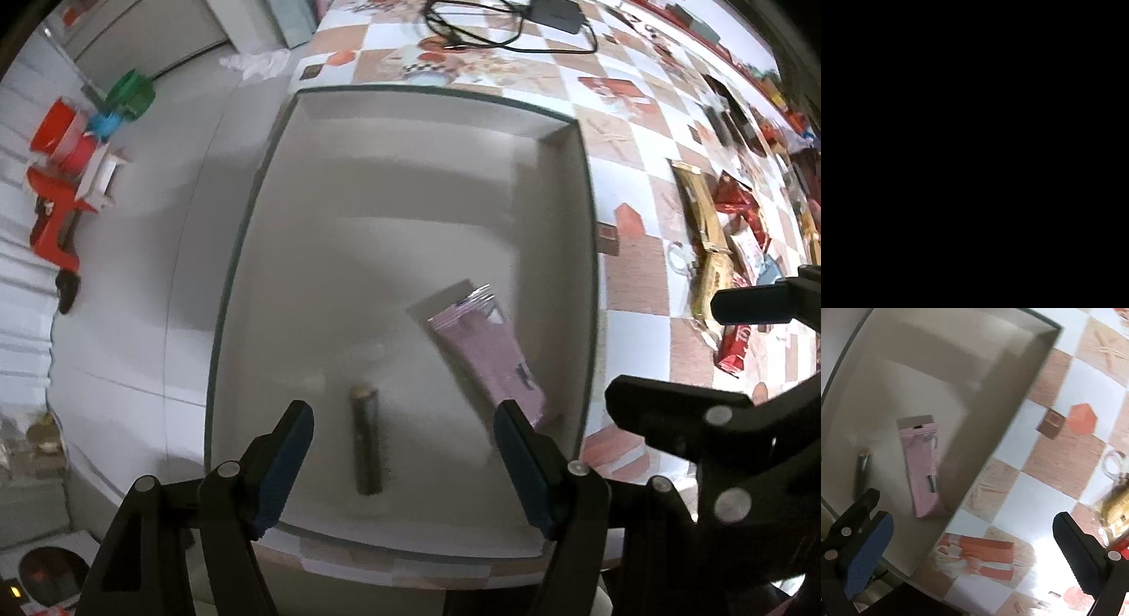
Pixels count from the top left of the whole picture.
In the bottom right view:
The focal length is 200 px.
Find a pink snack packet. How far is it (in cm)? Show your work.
Pixel: (922, 471)
Endpoints: (918, 425), (928, 516)
Apparent size = √((928 - 918)² + (516 - 425)²) = 92 px
Physical size ≈ 8.9 cm
Distance = focal length × physical size / apparent size = 200 × 8.9 / 92 = 19.3 cm
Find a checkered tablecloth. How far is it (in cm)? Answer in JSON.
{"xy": [1084, 378], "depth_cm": 15.8}
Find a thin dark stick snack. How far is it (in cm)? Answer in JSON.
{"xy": [861, 471], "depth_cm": 20.3}
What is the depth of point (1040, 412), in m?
0.17
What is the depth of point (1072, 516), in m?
0.17
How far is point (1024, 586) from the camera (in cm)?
18.4
